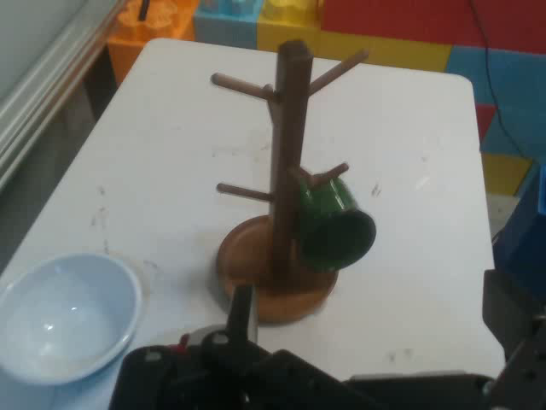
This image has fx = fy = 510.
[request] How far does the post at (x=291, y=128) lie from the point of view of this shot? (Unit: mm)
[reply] around 442 mm
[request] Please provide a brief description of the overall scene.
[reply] A brown mug tree with a green mug hanging from one of its pegs stands on a white table, and a pale bowl sits at the left. Large, brightly coloured blocks are visible behind the table. Parts of a black gripper appear along the bottom of the view.
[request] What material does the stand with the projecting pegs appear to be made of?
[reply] It appears to be wood.
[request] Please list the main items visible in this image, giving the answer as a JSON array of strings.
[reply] ["mug tree", "mug", "bowl", "table", "large toy-style building blocks", "robot gripper"]
